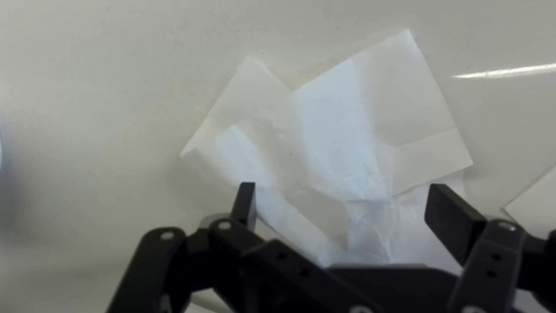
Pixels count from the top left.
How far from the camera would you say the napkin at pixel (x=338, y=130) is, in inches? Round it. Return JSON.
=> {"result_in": 7}
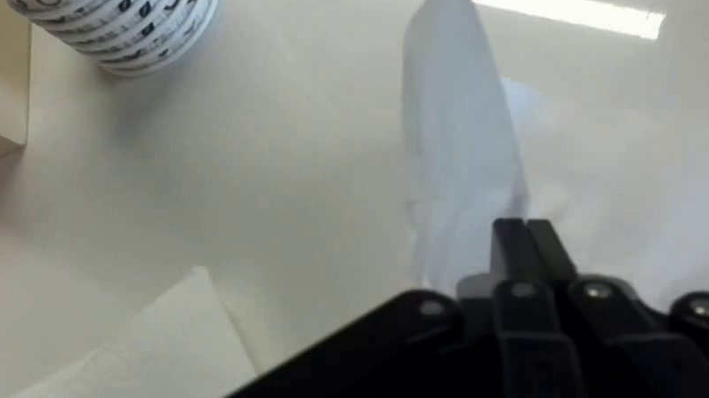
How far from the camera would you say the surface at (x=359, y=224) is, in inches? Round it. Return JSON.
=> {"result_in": 11}
